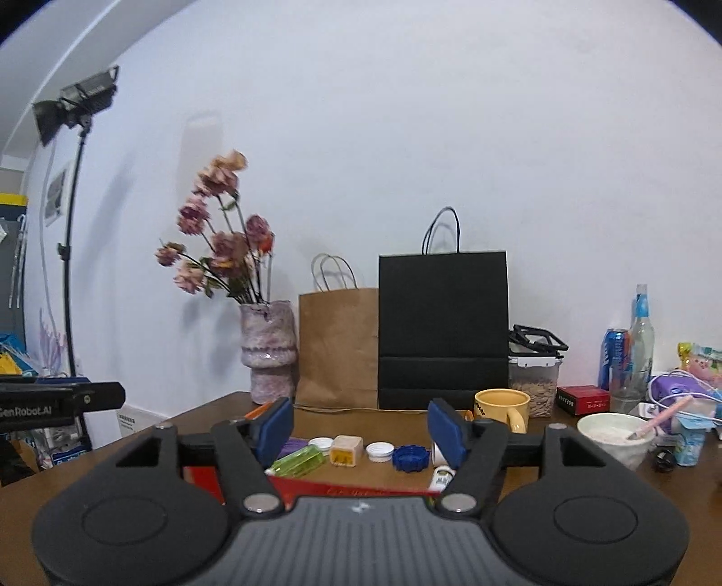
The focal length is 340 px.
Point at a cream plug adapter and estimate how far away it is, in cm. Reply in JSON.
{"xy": [346, 449], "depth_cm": 45.6}
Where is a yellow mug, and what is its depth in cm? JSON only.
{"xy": [503, 407], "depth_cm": 47.1}
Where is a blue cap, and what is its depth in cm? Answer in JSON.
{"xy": [409, 458], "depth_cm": 44.1}
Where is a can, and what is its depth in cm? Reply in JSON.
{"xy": [612, 359], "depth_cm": 57.3}
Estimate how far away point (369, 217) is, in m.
0.761
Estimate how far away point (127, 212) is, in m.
1.042
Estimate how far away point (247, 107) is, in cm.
84.4
